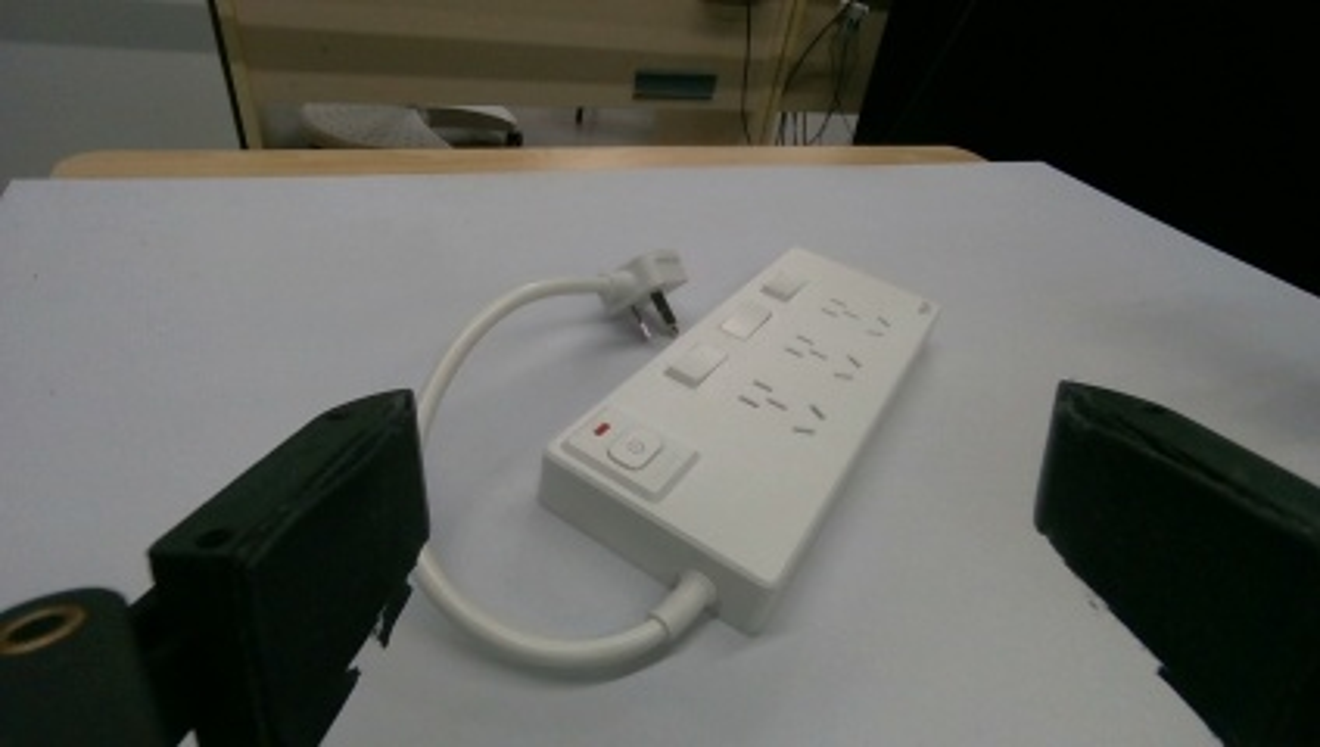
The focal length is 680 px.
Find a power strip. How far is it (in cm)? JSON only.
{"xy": [695, 474], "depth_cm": 22.2}
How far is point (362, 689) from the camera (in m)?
0.175
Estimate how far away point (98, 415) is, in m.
0.234
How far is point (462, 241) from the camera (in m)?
0.368
